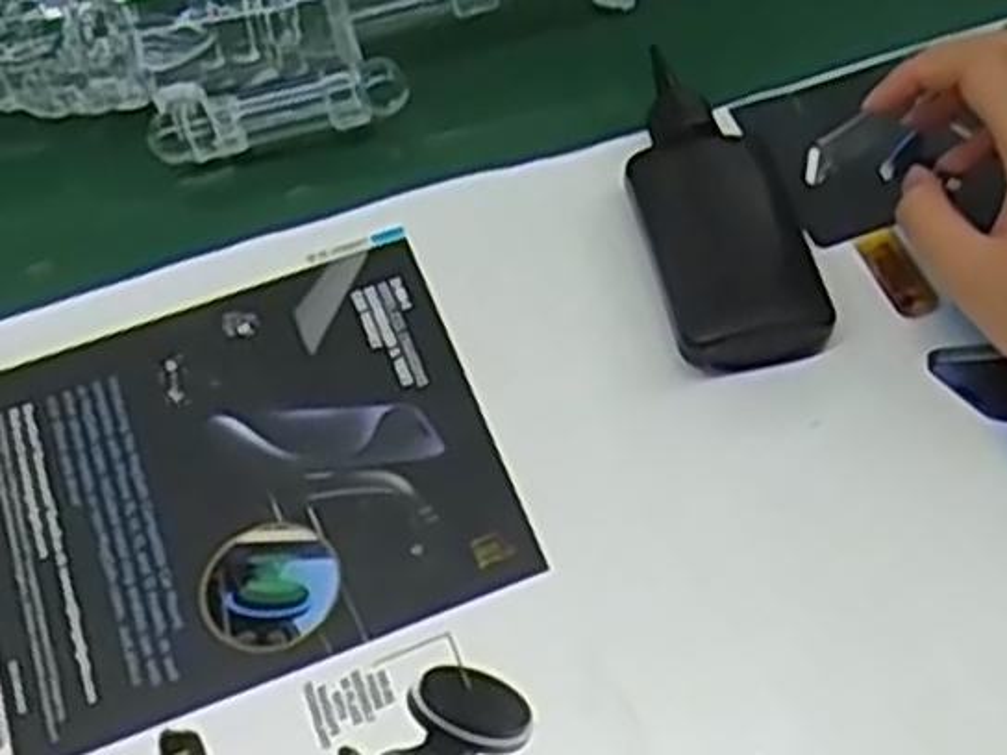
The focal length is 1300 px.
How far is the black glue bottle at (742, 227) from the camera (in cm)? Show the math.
Edges: (652, 45), (753, 369)
Physical size ≈ 12.6 cm
Apparent size = sqrt((753 - 652)^2 + (369 - 45)^2) = 339 px
Distance = focal length * physical size / apparent size = 1300 * 12.6 / 339 = 48.3 cm
